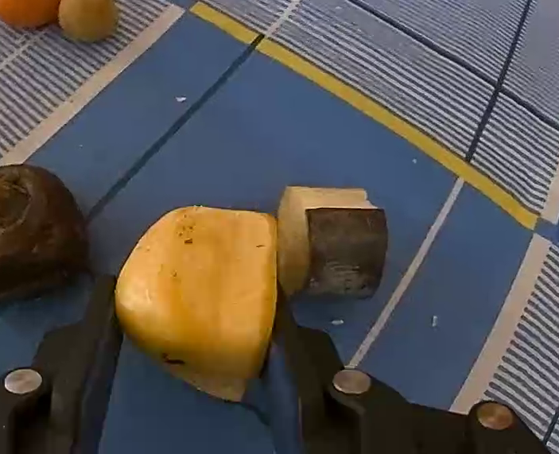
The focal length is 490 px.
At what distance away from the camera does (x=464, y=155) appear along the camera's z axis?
17.8 cm

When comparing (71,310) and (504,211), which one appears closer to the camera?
(71,310)

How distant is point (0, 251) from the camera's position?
12.0cm

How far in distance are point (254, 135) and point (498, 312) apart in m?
0.107

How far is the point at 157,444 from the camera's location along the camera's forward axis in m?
0.129

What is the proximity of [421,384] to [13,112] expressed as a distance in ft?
0.568

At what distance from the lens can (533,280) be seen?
0.532ft

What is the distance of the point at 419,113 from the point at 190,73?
91mm

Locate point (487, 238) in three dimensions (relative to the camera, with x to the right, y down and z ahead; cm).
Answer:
(7.5, 0.6, 16.6)

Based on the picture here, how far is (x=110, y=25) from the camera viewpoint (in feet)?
0.564

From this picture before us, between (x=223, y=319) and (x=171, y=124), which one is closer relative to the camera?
(x=223, y=319)

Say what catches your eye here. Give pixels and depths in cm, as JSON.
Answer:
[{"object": "yellow chunk", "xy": [199, 298], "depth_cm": 10.2}, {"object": "small tan fruit", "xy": [87, 10], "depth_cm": 16.4}]

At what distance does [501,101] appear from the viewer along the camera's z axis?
0.616 ft

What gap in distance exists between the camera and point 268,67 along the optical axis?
0.183m

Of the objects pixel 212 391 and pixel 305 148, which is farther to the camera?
pixel 305 148

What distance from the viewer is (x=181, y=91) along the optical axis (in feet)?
0.573

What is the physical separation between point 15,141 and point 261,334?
120 mm

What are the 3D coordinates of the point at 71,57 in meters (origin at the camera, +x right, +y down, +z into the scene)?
(-0.082, -0.067, 0.175)
